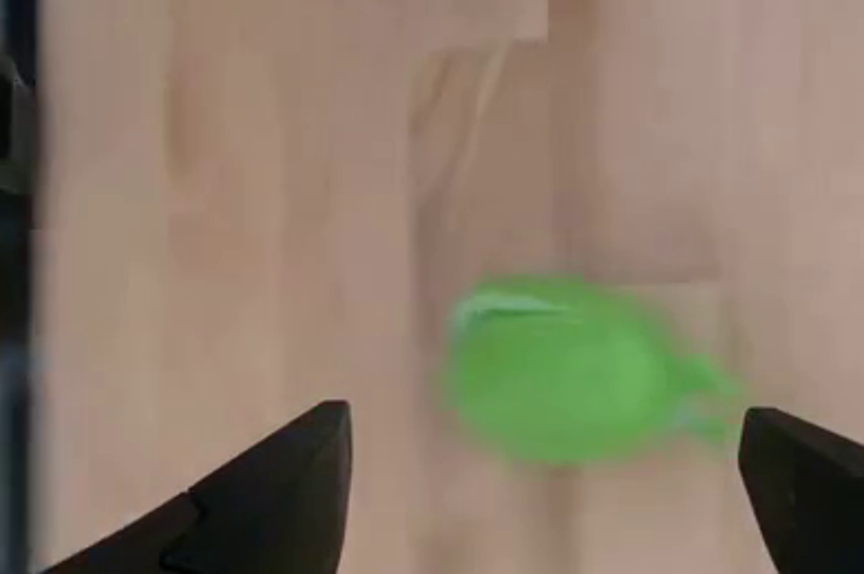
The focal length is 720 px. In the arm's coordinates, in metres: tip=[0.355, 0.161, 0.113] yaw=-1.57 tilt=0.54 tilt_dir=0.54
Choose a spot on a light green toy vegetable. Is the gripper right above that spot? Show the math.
Light green toy vegetable: pixel (577, 385)
Going straight down, the gripper lands at: (599, 418)
Gap right in the picture ~ -0.005 m
Gap up in the picture ~ 0.008 m
Picture right, in the arm's axes = (cos(yaw), sin(yaw)) = (cos(-1.57), sin(-1.57)) = (0.001, -1.000)
Picture up, in the arm's axes = (-sin(yaw), cos(yaw)) = (1.000, 0.001)
Move = gap right * picture right + gap up * picture up = -0.005 * (0.001, -1.000) + 0.008 * (1.000, 0.001) = (0.008, 0.005) m
Goal = tip + move = (0.355, 0.161) + (0.008, 0.005) = (0.363, 0.166) m
Distance to move = sqrt(0.008**2 + 0.005**2) = 0.009 m
Lined up (within 0.02 m)? 0.009 < 0.02, so yes
